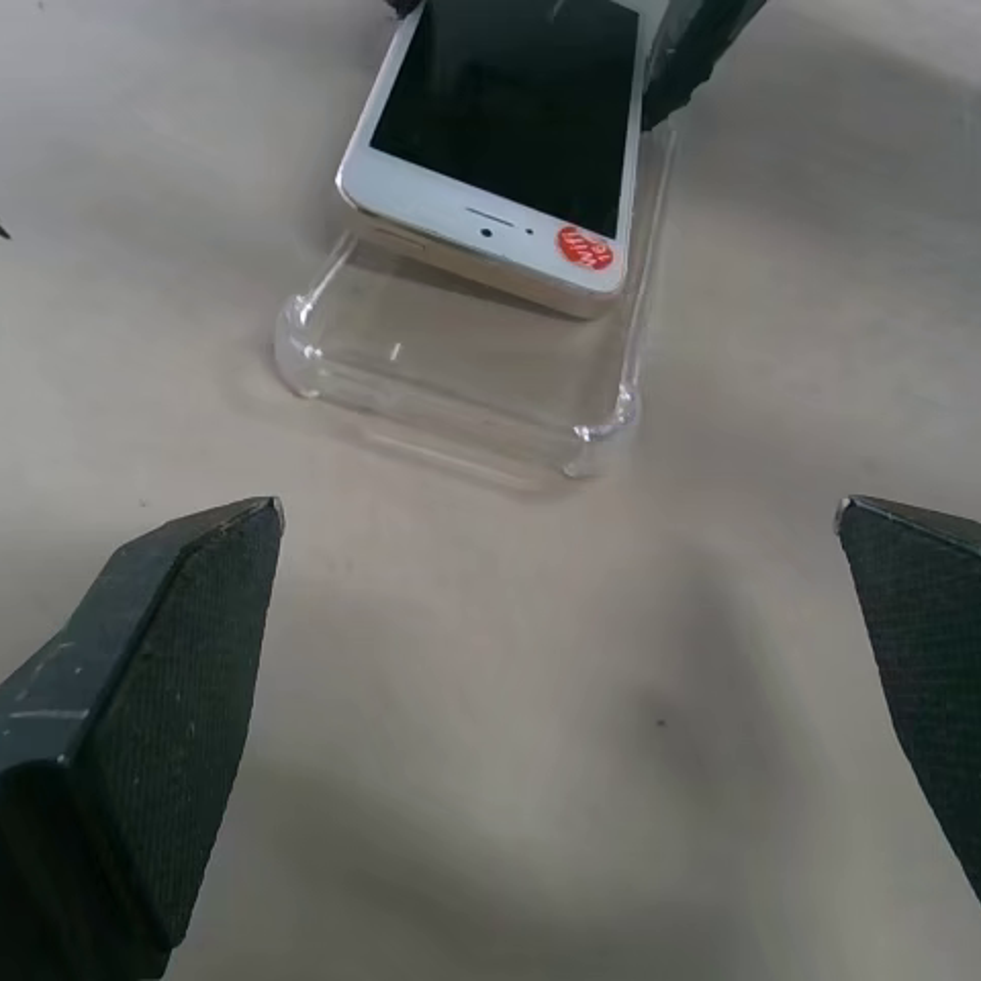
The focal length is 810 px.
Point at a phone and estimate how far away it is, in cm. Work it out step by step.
Pixel: (491, 162)
Edge pixels: (351, 137), (636, 161)
Apparent size = sqrt((636 - 351)**2 + (161 - 137)**2) = 286 px
Real size ~ 5.7 cm
Depth = focal length * real size / apparent size = 810 * 5.7 / 286 = 16.1 cm
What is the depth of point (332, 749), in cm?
9.7
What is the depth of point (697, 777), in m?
0.103
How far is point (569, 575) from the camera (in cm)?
11.9
